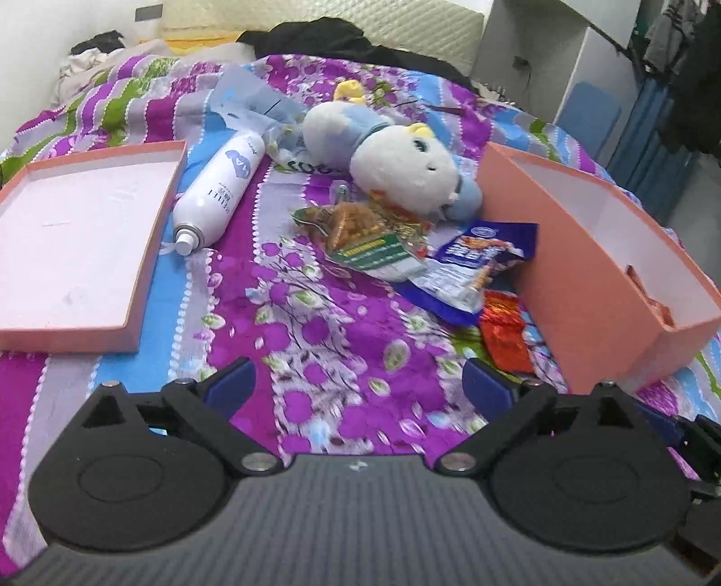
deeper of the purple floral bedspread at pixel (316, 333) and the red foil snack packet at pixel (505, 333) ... red foil snack packet
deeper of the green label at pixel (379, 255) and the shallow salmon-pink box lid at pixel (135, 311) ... green label
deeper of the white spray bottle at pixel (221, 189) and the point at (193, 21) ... point at (193, 21)
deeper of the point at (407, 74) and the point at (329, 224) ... point at (407, 74)
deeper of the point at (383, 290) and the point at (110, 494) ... point at (383, 290)
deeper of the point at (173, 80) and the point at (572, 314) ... point at (173, 80)
